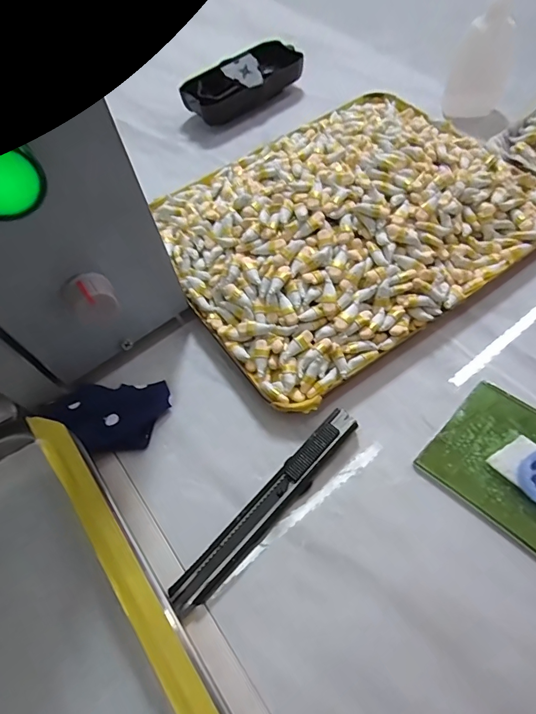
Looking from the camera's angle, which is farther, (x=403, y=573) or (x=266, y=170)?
(x=266, y=170)

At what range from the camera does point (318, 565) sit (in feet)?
0.660

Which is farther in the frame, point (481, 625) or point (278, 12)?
point (278, 12)

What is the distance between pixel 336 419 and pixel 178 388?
95mm

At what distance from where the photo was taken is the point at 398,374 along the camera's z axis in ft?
0.809

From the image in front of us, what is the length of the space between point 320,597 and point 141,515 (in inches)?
3.85

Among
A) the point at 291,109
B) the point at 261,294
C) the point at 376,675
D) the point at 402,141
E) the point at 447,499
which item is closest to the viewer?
the point at 376,675

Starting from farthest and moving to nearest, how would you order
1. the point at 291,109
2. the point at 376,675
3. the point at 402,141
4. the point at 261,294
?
the point at 291,109, the point at 402,141, the point at 261,294, the point at 376,675

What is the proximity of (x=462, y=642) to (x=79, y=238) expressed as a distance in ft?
0.816

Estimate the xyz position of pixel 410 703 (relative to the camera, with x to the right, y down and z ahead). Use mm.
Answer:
(59, 143, 173)

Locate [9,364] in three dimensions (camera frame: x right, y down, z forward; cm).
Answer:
(-13.0, 0.4, 21.1)

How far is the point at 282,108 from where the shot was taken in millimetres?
378

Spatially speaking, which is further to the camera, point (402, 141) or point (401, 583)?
point (402, 141)

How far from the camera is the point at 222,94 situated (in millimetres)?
361

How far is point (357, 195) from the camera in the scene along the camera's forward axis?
26.7 cm

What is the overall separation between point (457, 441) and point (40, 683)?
8.90 inches

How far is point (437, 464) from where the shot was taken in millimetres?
214

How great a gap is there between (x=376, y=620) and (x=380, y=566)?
0.073 feet

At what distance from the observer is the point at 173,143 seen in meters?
0.370

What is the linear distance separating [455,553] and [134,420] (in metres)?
0.180

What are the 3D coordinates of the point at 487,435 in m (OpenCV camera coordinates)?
(0.115, 0.041, 0.219)

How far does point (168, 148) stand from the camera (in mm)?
367

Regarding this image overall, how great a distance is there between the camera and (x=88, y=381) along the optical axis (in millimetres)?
252
